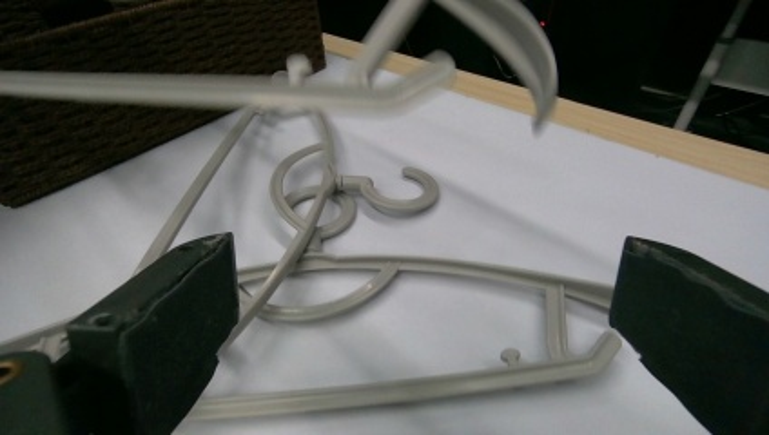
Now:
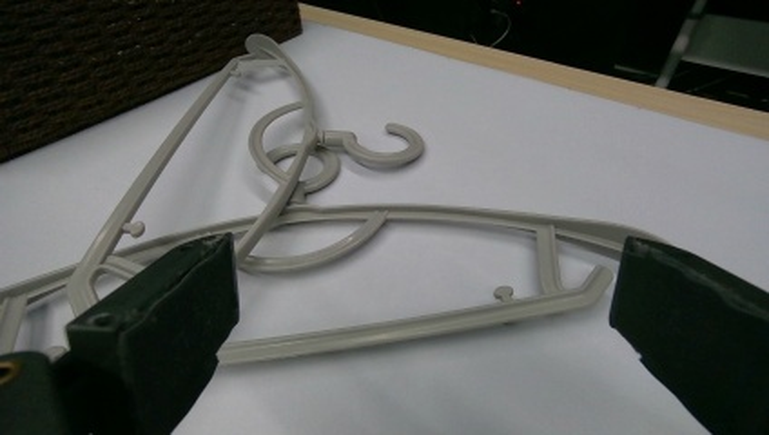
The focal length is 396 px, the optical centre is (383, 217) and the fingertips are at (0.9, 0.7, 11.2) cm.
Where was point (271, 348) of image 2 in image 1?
[283, 403]
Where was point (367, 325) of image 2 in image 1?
[377, 383]
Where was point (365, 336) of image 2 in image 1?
[374, 395]
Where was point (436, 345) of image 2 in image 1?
[443, 406]
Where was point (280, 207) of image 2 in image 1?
[298, 254]
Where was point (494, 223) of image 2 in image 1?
[504, 281]
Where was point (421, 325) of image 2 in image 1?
[429, 387]
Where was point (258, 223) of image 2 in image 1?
[276, 269]
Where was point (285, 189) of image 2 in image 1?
[303, 235]
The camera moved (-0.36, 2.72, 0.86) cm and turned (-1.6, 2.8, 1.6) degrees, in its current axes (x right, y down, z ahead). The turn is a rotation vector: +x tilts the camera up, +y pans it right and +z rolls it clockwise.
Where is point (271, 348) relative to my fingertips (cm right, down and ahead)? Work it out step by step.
Same point in image 1: (283, 403)
Lens distortion: small
With the camera's turn undone = (283, 403) rotated by (1.6, -2.8, -1.6) degrees = (269, 395)
Parallax in y = 395 - 348 = 47 px
Pixels from centre = 395 - 217 = 178 px
Depth = (focal length * move down - pixels from centre * move ahead) / parallax = (396 * 2.72 - 178 * 0.86) / 47 = (1077.12 - 153.08) / 47 = 924.04 / 47 = 19.7 cm
Right of the camera = (x - centre x) * depth / focal length = (271 - 383) * 19.7 / 396 = -5.6 cm
Down from the camera = (y - centre y) * depth / focal length = (348 - 217) * 19.7 / 396 = 6.5 cm
Offset = (right, down, depth) - fingertips = (-5.6, 6.5, 19.7) - (0.9, 0.7, 11.2) = (-6.5, 5.8, 8.5) cm
If I closed now, would that point be between the fingertips? no
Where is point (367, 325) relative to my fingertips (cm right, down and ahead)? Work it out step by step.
Same point in image 1: (377, 383)
Lens distortion: small
With the camera's turn undone = (377, 383) rotated by (1.6, -2.8, -1.6) degrees = (362, 371)
Parallax in y = 371 - 325 = 46 px
Pixels from centre = 371 - 217 = 154 px
Depth = (focal length * move down - pixels from centre * move ahead) / parallax = (396 * 2.72 - 154 * 0.86) / 46 = (1077.12 - 132.44) / 46 = 944.68 / 46 = 20.5 cm
Right of the camera = (x - centre x) * depth / focal length = (367 - 383) * 20.5 / 396 = -0.8 cm
Down from the camera = (y - centre y) * depth / focal length = (325 - 217) * 20.5 / 396 = 5.6 cm
Offset = (right, down, depth) - fingertips = (-0.8, 5.6, 20.5) - (0.9, 0.7, 11.2) = (-1.7, 4.9, 9.3) cm
If I closed now, would that point be between the fingertips? no
